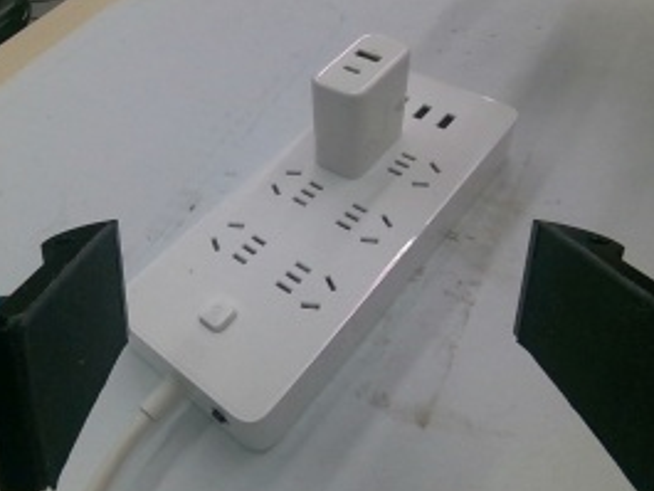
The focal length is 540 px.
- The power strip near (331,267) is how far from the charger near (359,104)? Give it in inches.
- 2.8 inches
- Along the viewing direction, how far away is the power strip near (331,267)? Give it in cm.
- 22.9 centimetres
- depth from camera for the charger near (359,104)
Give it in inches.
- 9.1 inches
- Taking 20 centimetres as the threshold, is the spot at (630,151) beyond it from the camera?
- Yep
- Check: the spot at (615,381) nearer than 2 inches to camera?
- Nope
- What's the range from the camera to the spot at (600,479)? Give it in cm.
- 20.3 centimetres
